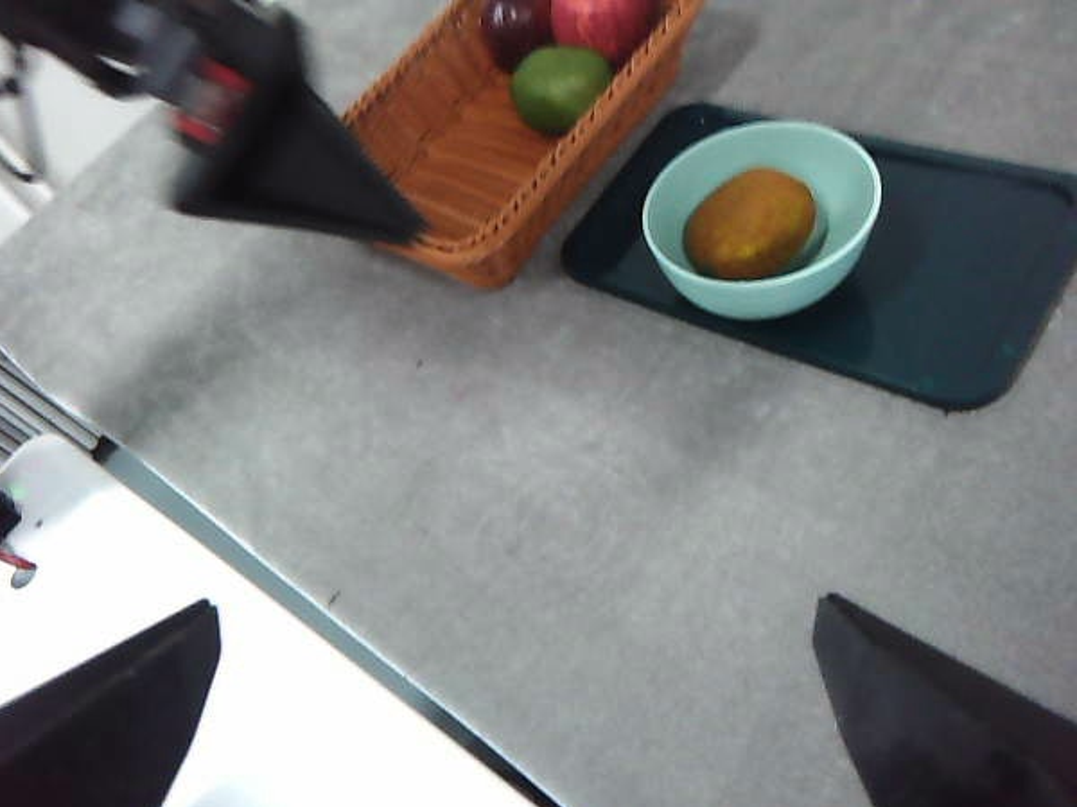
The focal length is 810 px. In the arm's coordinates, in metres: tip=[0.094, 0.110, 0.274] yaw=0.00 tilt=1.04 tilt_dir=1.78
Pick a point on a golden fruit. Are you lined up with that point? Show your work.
Golden fruit: pixel (753, 223)
Spot straight below the gripper: below the picture
Error right in the picture ≈ 0.063 m
Error up in the picture ≈ 0.301 m
Picture right, in the arm's axes = (cos(yaw), sin(yaw)) = (cos(0.00), sin(0.00)) = (1.000, 0.000)
Picture up, in the arm's axes = (-sin(yaw), cos(yaw)) = (0.000, 1.000)
Move = error right × picture right + error up × picture up = 0.063 × (1.000, 0.000) + 0.301 × (0.000, 1.000) = (0.063, 0.301) m
Target = tip + move = (0.094, 0.110) + (0.063, 0.301) = (0.157, 0.411) m
Distance to move = √(0.063² + 0.301²) = 0.308 m
Lined up (within 0.02 m)? 0.308 ≥ 0.02, so no
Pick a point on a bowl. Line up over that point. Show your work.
Bowl: pixel (839, 196)
Spot straight below the gripper: below the picture
Error right in the picture ≈ 0.110 m
Error up in the picture ≈ 0.320 m
Picture right, in the arm's axes = (cos(yaw), sin(yaw)) = (cos(0.00), sin(0.00)) = (1.000, 0.000)
Picture up, in the arm's axes = (-sin(yaw), cos(yaw)) = (0.000, 1.000)
Move = error right × picture right + error up × picture up = 0.110 × (1.000, 0.000) + 0.320 × (0.000, 1.000) = (0.110, 0.320) m
Target = tip + move = (0.094, 0.110) + (0.110, 0.320) = (0.204, 0.430) m
Distance to move = √(0.110² + 0.320²) = 0.338 m
Lined up already (within 0.02 m)? 0.338 ≥ 0.02, so no
